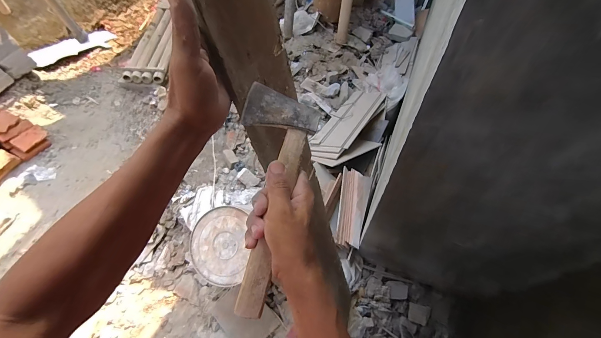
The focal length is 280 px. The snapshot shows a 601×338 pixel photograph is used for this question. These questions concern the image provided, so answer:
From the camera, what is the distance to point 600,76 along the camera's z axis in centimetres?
40.4

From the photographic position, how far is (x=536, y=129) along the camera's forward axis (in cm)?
50.6

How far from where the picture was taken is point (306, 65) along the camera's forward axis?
7.378 ft

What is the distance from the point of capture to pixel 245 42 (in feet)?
1.128

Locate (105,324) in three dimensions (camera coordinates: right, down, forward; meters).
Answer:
(-1.009, 0.808, 1.448)

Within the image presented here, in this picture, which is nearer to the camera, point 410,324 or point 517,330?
point 517,330

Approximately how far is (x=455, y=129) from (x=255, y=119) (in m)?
0.433

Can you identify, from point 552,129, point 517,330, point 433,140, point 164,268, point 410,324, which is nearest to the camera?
point 552,129

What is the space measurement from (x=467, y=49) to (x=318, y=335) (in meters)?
0.451

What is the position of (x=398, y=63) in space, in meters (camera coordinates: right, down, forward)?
(0.836, -0.899, 2.381)

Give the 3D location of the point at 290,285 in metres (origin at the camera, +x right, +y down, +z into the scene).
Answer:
(-0.011, 0.126, 0.302)

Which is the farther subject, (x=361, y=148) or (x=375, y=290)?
(x=361, y=148)

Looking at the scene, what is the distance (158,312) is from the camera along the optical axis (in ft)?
4.638

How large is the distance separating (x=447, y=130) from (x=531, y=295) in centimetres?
89.8

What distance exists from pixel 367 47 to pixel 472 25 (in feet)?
8.107

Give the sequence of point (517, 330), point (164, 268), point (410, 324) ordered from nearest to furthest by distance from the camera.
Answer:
1. point (517, 330)
2. point (410, 324)
3. point (164, 268)

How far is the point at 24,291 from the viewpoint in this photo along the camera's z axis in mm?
238

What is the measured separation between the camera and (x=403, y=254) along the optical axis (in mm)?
1280

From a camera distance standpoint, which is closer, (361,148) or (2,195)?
(361,148)

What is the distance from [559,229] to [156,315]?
1.656 meters

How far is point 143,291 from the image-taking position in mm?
1525

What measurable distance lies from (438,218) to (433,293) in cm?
83.2

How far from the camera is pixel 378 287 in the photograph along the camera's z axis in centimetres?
139.6
